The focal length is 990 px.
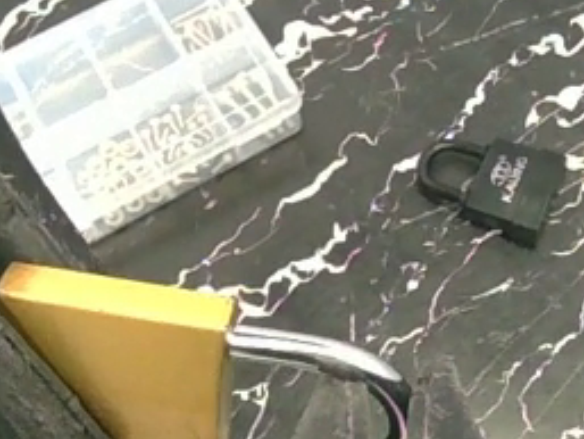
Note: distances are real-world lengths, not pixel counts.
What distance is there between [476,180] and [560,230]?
62 mm

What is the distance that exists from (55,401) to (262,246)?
19.19 inches

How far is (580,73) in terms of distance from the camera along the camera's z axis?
0.639 metres

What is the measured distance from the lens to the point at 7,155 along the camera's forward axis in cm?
13.7

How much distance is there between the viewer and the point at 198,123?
2.060 ft

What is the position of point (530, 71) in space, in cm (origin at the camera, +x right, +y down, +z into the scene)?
(16.0, -9.8, 64.5)

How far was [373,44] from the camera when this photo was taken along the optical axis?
67.0cm

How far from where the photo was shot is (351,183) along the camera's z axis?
0.629m

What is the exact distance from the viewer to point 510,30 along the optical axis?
66.0cm

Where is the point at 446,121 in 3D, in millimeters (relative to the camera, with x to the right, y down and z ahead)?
(102, -63, 638)

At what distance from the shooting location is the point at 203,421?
0.443 ft

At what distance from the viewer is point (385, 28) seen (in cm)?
67.5

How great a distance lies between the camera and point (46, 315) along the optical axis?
131mm

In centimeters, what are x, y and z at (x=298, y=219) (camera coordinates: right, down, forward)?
(0.6, 0.0, 62.3)
